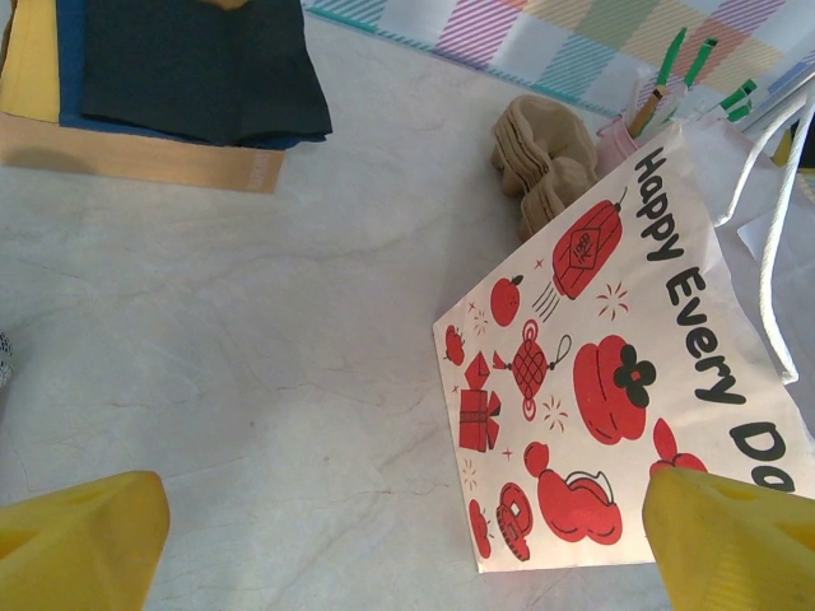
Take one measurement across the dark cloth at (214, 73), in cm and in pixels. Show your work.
Actual size ≈ 18.3 cm
Endpoints: (84, 73), (315, 73)
Size in pixels = 315 - 84 = 231 px
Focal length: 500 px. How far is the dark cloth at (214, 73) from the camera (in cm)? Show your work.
Depth = focal length · actual size / size in pixels = 500 · 18.3 / 231 = 39.6 cm
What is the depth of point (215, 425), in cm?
35.2
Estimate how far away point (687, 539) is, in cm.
8.1
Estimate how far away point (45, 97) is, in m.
0.381
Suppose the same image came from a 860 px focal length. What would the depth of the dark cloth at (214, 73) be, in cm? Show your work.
Depth = focal length · actual size / size in pixels = 860 · 18.3 / 231 = 68.1 cm
